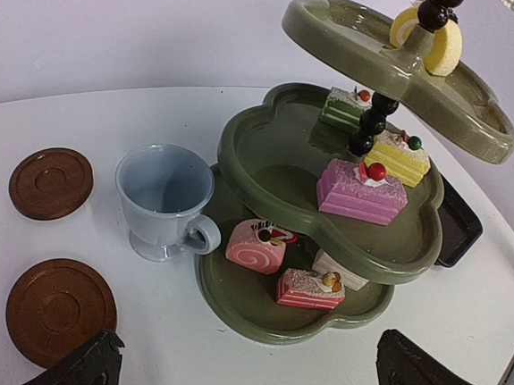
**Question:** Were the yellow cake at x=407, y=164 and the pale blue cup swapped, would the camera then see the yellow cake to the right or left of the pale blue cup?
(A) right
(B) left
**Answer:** B

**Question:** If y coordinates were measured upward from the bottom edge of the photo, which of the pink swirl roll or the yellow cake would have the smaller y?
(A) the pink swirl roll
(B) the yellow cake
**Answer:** A

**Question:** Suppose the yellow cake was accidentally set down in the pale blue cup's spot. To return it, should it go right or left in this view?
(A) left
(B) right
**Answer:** B

